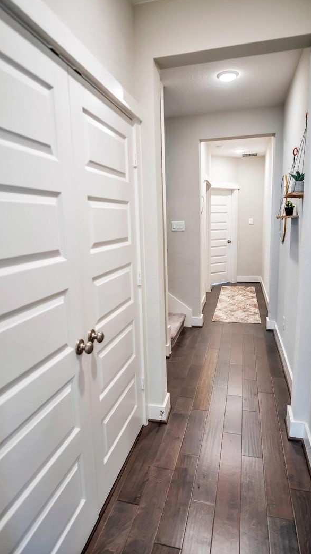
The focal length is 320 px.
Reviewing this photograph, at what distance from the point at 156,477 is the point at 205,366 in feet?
4.77

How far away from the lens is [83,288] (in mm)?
1272

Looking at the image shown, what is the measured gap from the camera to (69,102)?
1.15m

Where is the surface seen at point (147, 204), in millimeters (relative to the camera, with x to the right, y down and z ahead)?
(-48, -446, 1958)

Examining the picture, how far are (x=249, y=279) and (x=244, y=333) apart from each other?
3388 millimetres

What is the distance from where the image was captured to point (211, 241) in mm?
6622

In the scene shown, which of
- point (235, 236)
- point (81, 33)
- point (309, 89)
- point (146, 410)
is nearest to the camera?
point (81, 33)

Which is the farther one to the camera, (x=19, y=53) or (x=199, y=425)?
(x=199, y=425)

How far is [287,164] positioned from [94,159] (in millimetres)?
2393

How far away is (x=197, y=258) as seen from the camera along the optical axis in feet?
13.2

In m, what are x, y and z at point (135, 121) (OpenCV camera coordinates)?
(-0.12, -0.90, 1.84)

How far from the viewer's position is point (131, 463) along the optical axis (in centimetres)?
184

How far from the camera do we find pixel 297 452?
1.91m

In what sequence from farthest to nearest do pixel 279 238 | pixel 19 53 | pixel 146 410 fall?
1. pixel 279 238
2. pixel 146 410
3. pixel 19 53

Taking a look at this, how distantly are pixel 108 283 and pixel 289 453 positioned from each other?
151cm

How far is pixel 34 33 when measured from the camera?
937 millimetres

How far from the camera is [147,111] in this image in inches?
74.2

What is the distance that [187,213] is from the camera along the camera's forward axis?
13.0ft

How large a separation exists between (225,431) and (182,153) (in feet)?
10.1

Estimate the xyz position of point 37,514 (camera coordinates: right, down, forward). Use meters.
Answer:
(-0.38, 0.76, 1.00)

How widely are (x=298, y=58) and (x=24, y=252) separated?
2.63 m

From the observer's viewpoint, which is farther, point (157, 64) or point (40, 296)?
point (157, 64)

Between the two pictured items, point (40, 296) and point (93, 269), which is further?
point (93, 269)
